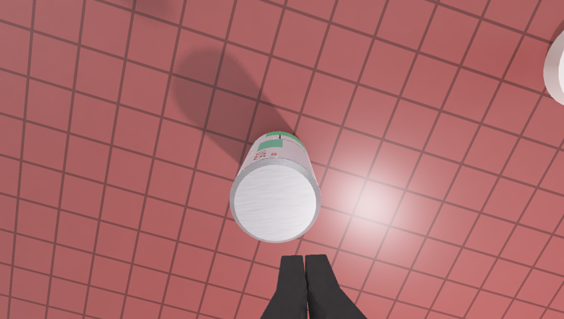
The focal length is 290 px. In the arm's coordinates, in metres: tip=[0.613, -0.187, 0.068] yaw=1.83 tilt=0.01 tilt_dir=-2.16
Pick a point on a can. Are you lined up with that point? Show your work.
Can: at (276, 190)
Going straight down, the gripper lands at: (296, 203)
Gap right in the picture ~ -0.014 m
Gap up in the picture ~ 0.011 m
Picture right, in the arm's axes = (cos(yaw), sin(yaw)) = (cos(1.83), sin(1.83)) = (-0.256, 0.967)
Picture up, in the arm's axes = (-sin(yaw), cos(yaw)) = (-0.967, -0.256)
Move = gap right * picture right + gap up * picture up = -0.014 * (-0.256, 0.967) + 0.011 * (-0.967, -0.256) = (-0.007, -0.016) m
Goal = tip + move = (0.613, -0.187) + (-0.007, -0.016) = (0.606, -0.203) m
Distance to move = sqrt((-0.007)**2 + (-0.016)**2) = 0.017 m
Lined up (within 0.02 m)? 0.017 < 0.02, so yes
